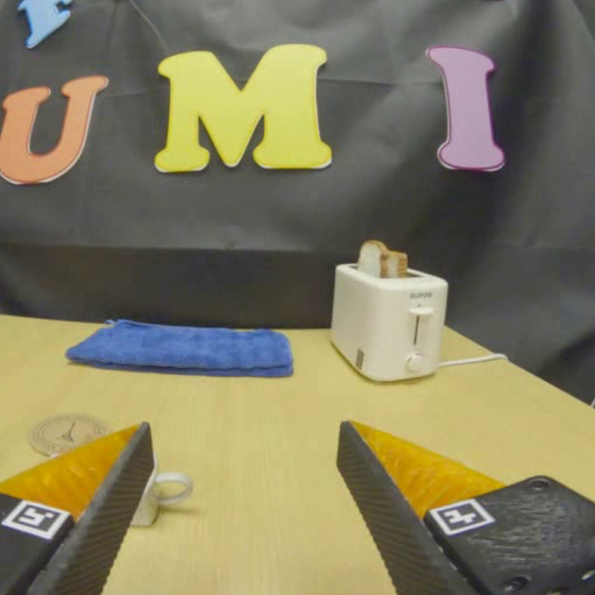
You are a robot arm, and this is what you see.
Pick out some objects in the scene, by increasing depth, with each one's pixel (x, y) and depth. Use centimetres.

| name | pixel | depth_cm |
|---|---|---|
| round coaster | [52, 436] | 32.0 |
| white toaster | [385, 328] | 47.9 |
| bread slice | [375, 257] | 57.8 |
| blue towel | [129, 345] | 57.8 |
| pink letter | [469, 144] | 59.8 |
| yellow letter | [280, 92] | 69.5 |

